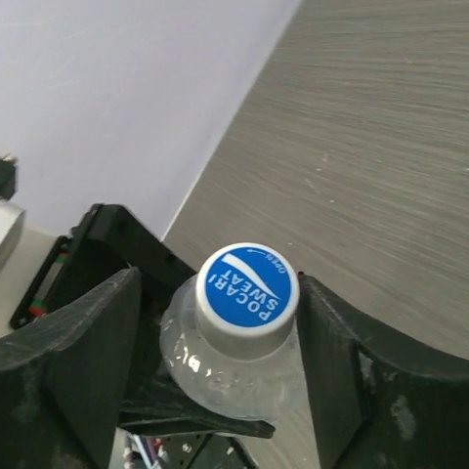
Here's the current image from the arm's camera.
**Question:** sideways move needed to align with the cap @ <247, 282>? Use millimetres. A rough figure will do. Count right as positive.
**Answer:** 10

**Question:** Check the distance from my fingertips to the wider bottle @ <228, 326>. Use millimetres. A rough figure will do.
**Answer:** 36

